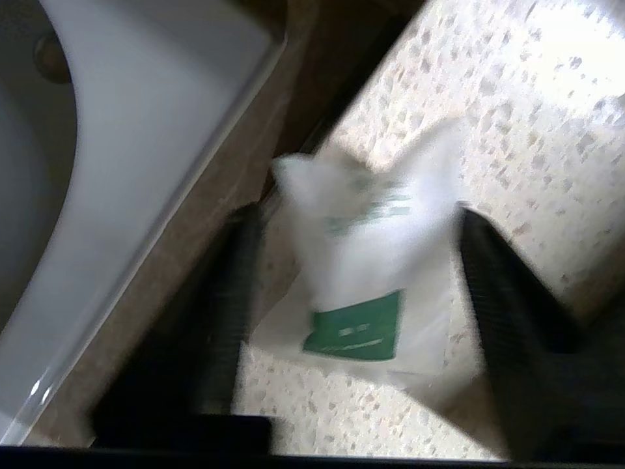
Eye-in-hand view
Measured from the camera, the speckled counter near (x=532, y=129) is 14 cm away.
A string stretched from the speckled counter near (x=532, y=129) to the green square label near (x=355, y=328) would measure 9 cm.
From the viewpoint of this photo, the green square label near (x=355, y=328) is 12 cm away.
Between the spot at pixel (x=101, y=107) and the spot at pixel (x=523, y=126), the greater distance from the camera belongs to the spot at pixel (x=101, y=107).
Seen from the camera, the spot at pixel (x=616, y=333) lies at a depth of 14 cm.
